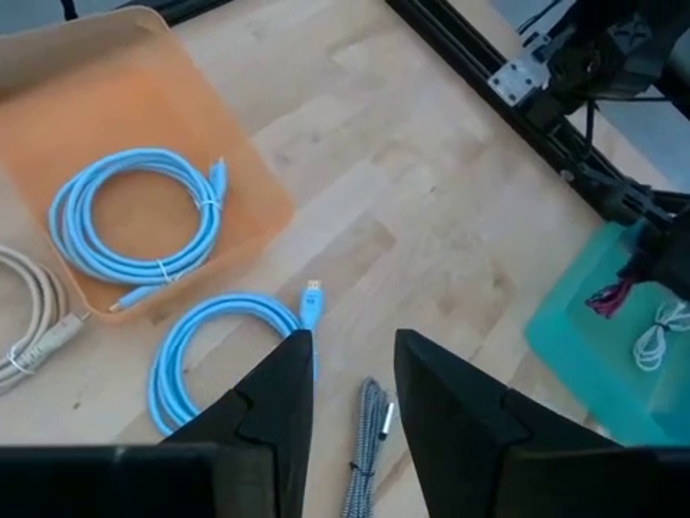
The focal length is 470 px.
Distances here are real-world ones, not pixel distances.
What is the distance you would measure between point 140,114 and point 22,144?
0.364 feet

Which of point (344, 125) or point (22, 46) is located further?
point (344, 125)

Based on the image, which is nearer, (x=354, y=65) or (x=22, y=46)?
(x=22, y=46)

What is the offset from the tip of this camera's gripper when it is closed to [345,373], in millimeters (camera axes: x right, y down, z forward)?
(-1, 87, 325)

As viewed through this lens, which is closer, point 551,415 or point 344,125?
point 551,415

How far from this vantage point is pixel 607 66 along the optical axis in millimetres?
557

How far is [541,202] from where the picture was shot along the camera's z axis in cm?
63.8

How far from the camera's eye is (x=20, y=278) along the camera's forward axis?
0.35 m

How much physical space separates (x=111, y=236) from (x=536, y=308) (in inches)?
18.32

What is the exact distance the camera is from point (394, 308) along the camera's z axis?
0.48m

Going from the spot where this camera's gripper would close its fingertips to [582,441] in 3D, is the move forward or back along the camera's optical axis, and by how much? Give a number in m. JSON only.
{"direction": "back", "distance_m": 0.049}

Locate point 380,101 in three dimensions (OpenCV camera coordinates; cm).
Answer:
(4.3, -19.9, 59.6)

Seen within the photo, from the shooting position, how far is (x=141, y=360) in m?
0.37

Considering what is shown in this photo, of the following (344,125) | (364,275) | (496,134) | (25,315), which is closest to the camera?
(25,315)

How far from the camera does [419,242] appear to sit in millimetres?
531

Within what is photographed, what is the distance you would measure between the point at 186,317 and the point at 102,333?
6.8 cm

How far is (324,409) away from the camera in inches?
16.27

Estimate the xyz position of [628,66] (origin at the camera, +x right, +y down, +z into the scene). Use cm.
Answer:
(31.7, -21.5, 54.5)

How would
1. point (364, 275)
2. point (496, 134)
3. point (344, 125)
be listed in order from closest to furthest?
1. point (364, 275)
2. point (344, 125)
3. point (496, 134)

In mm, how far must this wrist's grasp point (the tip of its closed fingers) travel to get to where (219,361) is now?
312

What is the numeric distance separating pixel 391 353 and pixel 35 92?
42.1 centimetres

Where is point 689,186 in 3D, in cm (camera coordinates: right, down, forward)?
(54.6, -11.5, 78.1)

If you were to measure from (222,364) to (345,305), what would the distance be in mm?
134

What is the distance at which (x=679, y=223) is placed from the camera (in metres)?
0.50

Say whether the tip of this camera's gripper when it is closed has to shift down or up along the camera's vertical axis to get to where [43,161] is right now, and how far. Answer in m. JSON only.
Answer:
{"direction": "up", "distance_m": 0.108}

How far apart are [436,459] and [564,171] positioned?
0.67 metres

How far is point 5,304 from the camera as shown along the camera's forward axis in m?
0.34
